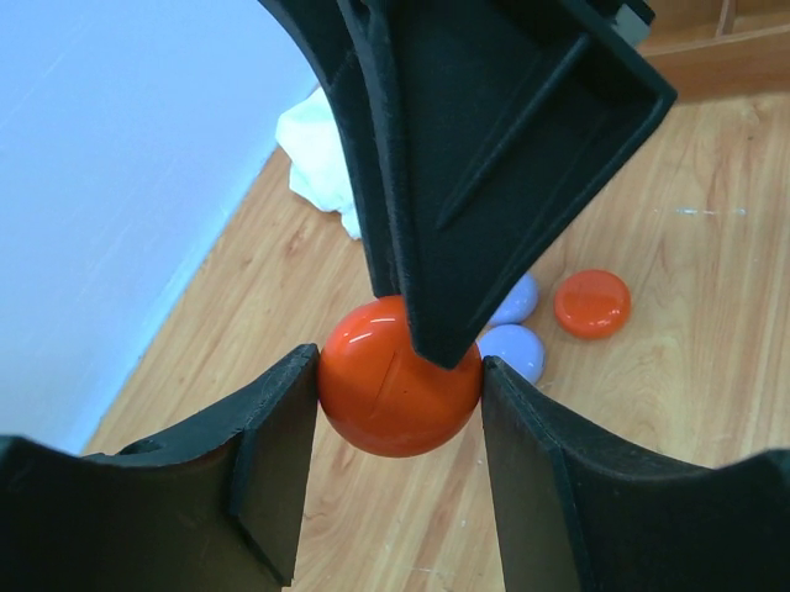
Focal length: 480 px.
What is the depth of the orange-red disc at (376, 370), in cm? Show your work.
Actual size ~ 4.7 cm
Edges: (327, 339), (463, 426)
Apparent size = sqrt((463 - 327)**2 + (426 - 339)**2) = 161 px
Depth = focal length * actual size / apparent size = 480 * 4.7 / 161 = 14.0 cm
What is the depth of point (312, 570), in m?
0.34
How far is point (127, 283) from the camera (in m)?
0.58
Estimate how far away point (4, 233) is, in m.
0.48
